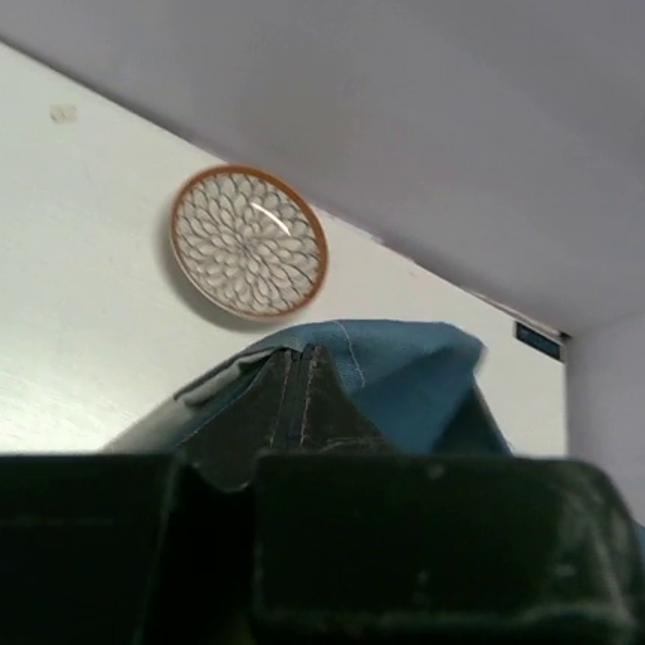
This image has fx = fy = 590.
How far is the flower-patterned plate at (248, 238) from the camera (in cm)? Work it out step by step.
Actual span ≈ 20.3 cm
Opposite edges: (189, 183), (308, 302)
Span in the image = √((308 − 189)² + (302 − 183)²) = 168 px
Distance from the camera = focal length × actual span / span in the image = 590 × 20.3 / 168 = 71.3 cm
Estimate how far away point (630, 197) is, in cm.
72.9
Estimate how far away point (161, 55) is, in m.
0.664
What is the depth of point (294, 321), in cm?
73.9
